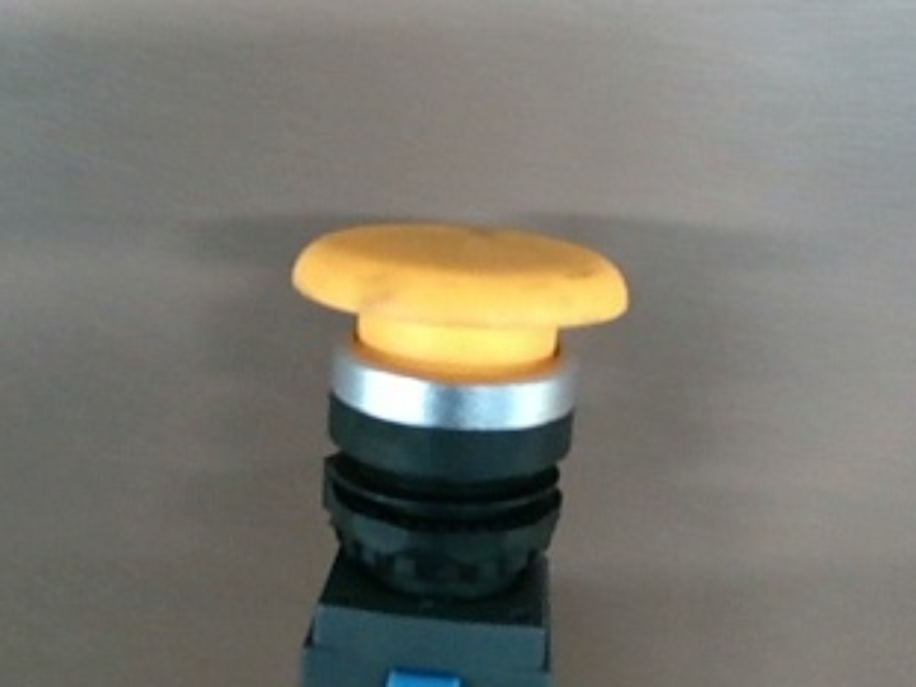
From the lens, the yellow-capped button @ column 452, row 302 is about 5.0 inches away.
The overall length of the yellow-capped button @ column 452, row 302 works out to 1.4 inches.
